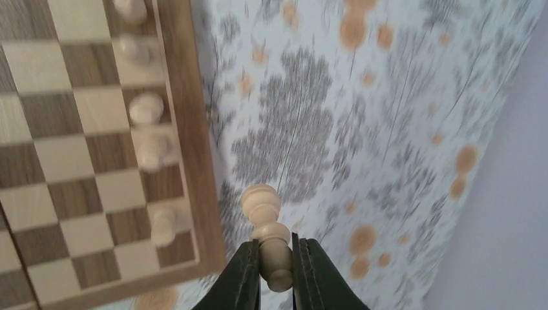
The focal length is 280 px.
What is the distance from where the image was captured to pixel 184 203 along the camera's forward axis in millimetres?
230

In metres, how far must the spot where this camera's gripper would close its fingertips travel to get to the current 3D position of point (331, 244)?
0.250

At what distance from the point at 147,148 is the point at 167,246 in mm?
103

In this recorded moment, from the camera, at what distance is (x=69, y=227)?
0.205 metres

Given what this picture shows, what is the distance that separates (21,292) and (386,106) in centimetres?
36.0

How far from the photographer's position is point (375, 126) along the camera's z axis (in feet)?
1.002

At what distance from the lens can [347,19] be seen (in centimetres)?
26.4

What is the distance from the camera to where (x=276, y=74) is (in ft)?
0.834

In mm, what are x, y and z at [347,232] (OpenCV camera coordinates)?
(87, 90, 330)

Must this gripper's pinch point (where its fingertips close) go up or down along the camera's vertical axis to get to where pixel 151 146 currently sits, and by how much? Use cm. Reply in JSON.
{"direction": "up", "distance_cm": 4.1}

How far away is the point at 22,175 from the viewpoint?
0.613 ft

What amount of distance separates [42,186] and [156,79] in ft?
0.359

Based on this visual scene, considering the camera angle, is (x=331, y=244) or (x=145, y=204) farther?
(x=331, y=244)

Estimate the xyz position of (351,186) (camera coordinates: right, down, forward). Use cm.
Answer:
(8.6, 3.4, 31.4)

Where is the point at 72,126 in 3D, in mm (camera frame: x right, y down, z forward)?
(-140, -21, 190)

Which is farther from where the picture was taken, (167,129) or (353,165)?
(353,165)

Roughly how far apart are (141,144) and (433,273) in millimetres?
429

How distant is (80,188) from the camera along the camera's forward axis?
201 mm

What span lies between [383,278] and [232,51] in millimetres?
339

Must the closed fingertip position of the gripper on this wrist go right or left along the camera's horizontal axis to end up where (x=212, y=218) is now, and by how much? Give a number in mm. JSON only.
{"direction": "left", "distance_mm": 56}

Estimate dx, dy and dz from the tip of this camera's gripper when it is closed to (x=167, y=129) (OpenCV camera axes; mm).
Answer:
(-84, -55, 116)

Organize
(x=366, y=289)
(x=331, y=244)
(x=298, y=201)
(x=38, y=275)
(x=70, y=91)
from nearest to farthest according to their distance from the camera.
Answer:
(x=70, y=91)
(x=38, y=275)
(x=298, y=201)
(x=331, y=244)
(x=366, y=289)

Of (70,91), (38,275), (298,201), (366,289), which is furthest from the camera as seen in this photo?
(366,289)

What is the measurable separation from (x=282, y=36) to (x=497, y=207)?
0.350m

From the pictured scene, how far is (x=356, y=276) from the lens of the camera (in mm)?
353

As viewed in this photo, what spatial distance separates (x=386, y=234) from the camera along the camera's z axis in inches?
13.89

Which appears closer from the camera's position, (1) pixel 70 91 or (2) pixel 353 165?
(1) pixel 70 91
